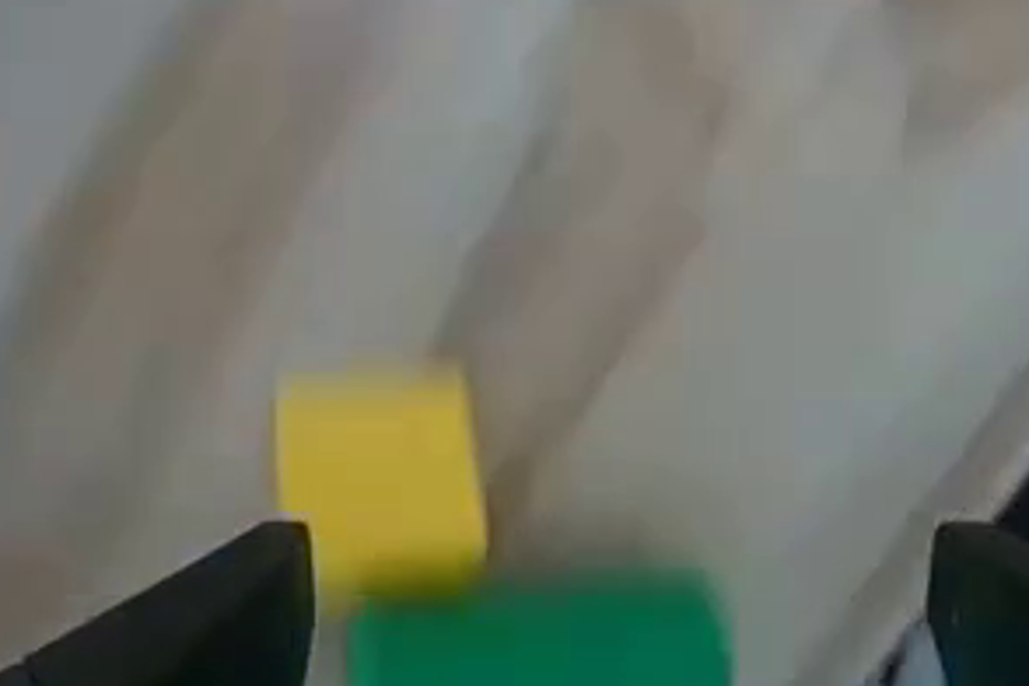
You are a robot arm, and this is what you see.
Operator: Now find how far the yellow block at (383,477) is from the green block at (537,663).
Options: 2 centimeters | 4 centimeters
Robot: 4 centimeters
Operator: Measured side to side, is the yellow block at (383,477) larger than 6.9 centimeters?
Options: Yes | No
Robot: No
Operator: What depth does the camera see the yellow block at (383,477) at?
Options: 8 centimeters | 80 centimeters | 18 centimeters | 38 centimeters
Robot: 18 centimeters
